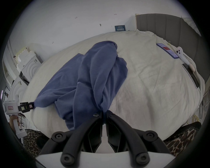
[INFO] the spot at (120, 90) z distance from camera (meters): 0.151
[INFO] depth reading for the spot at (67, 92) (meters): 0.179
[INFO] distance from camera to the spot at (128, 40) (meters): 0.338
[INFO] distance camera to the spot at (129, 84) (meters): 0.155
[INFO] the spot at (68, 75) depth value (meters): 0.233
